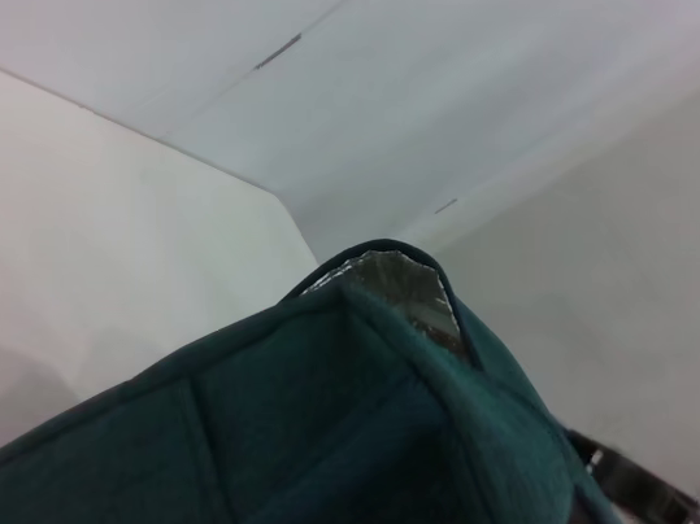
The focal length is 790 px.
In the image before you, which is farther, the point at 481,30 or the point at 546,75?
the point at 546,75

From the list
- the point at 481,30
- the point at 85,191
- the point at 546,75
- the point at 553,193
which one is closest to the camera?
the point at 85,191

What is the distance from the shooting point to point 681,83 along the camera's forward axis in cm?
142.9

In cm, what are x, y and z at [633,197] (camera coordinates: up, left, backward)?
(13.0, -57.3, -162.8)

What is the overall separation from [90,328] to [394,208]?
813mm

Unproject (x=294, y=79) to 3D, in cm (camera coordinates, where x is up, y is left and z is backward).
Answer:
(15.4, 4.7, -67.0)

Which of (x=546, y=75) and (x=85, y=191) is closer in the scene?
(x=85, y=191)

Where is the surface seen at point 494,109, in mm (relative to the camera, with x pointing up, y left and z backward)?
(194, -183, -1016)

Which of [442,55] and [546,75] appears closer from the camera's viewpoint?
[442,55]

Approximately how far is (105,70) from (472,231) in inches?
48.46

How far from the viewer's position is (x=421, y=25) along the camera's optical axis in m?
0.705

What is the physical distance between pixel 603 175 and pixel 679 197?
0.498 ft

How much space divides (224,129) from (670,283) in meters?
1.196

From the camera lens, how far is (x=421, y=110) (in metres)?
0.889

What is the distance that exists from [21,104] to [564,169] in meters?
1.285

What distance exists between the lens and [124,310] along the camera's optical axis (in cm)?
45.1

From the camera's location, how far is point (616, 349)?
162.4 cm

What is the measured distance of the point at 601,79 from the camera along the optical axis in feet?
3.774

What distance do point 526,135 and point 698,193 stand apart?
578 millimetres

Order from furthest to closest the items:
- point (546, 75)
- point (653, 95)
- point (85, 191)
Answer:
1. point (653, 95)
2. point (546, 75)
3. point (85, 191)

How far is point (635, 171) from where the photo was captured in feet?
5.342

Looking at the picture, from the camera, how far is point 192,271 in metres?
0.571

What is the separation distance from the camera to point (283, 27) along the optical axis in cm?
59.2
